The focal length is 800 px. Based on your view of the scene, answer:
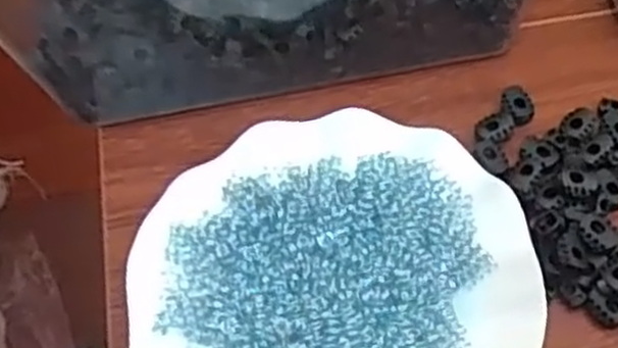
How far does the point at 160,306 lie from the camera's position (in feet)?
1.243

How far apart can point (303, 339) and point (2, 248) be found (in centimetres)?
50.9

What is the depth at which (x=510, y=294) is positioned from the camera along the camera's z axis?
364mm

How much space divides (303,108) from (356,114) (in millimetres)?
60

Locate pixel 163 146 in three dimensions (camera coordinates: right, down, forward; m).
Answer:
(-0.078, -0.015, 0.473)

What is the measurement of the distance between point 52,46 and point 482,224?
0.745 feet

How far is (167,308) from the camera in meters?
0.378

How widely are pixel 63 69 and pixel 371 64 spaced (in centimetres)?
15.6

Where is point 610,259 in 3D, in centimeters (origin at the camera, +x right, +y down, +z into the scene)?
(15.0, 4.3, 37.7)

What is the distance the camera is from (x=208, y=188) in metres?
0.408

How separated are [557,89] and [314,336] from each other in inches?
8.07

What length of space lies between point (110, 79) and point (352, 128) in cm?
12.6

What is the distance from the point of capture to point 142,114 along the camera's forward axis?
46.4 centimetres

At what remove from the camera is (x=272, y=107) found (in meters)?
0.474

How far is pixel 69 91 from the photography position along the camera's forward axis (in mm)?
440

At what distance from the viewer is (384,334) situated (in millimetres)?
359

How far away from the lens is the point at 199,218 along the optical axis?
402mm

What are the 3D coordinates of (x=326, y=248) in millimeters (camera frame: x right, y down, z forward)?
(9, 35, 379)
